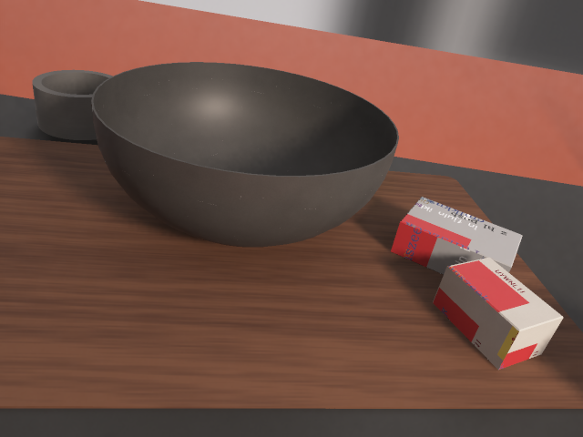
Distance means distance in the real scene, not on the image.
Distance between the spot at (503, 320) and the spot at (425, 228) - 11.1 centimetres
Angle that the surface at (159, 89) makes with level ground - 83°
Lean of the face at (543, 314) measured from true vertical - 90°
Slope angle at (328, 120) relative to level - 73°
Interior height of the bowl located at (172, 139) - 9.9 centimetres
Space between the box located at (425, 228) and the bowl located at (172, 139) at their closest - 3.7 centimetres
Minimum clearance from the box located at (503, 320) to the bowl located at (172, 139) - 7.5 centimetres
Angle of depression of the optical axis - 32°
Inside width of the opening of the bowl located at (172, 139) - 23.8 centimetres
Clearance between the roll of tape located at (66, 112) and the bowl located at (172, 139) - 9.0 centimetres
